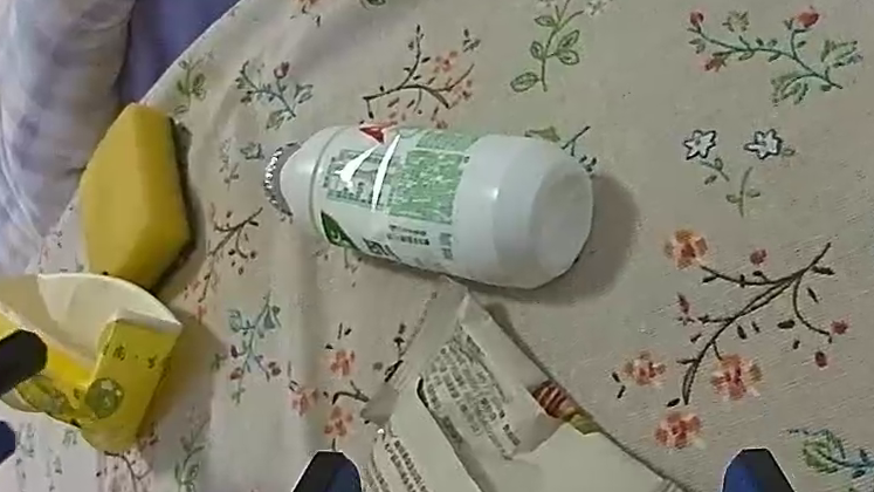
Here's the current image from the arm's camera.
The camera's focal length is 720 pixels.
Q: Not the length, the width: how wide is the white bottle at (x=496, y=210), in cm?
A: 3.9 cm.
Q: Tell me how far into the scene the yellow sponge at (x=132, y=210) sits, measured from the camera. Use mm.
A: 284 mm.
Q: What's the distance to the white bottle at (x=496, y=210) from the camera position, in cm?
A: 17.7 cm.
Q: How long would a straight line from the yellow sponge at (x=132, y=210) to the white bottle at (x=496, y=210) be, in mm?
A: 204 mm.
